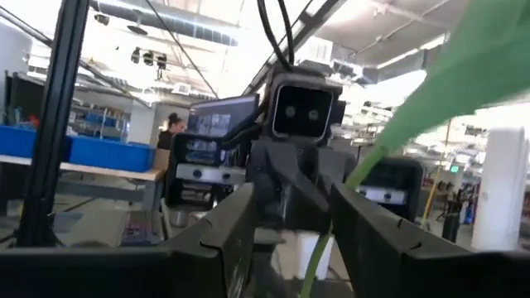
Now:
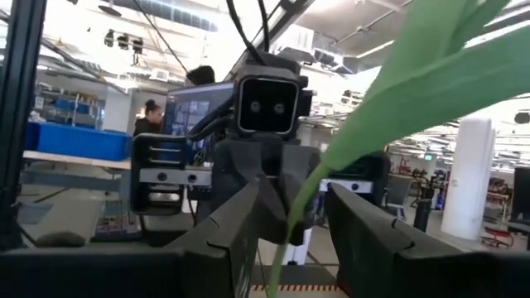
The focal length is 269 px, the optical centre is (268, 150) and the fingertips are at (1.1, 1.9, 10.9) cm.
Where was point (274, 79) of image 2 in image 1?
[309, 85]
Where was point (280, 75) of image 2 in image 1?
[314, 82]
